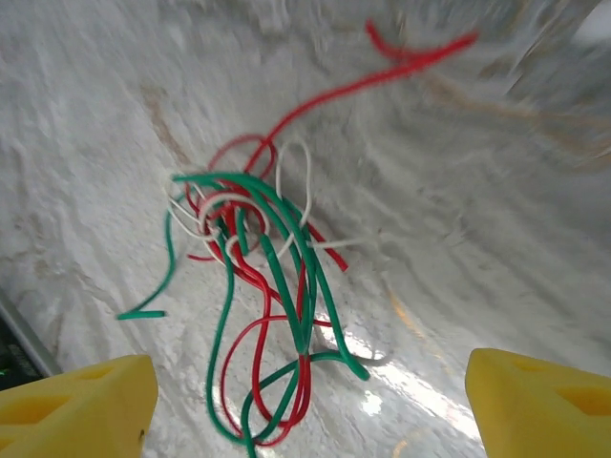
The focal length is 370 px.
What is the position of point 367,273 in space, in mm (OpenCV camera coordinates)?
(24, 17, 148)

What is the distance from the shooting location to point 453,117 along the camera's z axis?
0.430ft

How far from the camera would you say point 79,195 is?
0.26 metres

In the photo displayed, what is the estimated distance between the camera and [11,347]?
12.26 inches

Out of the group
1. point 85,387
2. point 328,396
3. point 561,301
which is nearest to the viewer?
point 85,387

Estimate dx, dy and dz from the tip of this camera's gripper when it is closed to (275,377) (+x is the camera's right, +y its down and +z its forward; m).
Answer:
(-0.014, 0.027, 0.064)

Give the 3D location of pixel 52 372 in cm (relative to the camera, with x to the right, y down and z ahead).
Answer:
(-19.5, 11.0, 28.3)

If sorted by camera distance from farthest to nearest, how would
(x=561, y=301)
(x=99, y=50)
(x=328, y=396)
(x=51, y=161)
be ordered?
(x=51, y=161)
(x=99, y=50)
(x=328, y=396)
(x=561, y=301)

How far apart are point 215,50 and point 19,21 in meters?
0.25

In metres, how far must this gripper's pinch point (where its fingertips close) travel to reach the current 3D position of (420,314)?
0.06

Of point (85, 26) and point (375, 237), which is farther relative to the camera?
point (85, 26)

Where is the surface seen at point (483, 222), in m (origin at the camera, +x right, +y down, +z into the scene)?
(0.060, -0.002, 0.126)

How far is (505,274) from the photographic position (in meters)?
0.12

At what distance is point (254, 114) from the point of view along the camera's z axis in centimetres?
17.9

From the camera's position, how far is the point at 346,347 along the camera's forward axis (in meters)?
0.15

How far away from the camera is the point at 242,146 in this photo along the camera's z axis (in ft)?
0.60

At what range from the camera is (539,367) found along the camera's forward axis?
0.256 ft

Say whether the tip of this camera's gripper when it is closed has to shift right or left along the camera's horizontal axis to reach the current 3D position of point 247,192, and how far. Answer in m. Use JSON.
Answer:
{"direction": "left", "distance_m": 0.026}

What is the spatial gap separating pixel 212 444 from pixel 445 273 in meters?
0.15

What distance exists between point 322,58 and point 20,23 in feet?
1.02

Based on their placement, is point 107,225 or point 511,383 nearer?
point 511,383

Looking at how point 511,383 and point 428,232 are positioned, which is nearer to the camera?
point 511,383

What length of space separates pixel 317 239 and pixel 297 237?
16mm

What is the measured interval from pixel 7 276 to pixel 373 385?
0.35m

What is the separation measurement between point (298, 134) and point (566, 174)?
0.334 feet

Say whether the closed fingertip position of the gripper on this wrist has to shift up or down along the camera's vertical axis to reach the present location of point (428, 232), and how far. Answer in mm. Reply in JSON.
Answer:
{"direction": "up", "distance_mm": 34}

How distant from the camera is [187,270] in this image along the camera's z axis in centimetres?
20.3
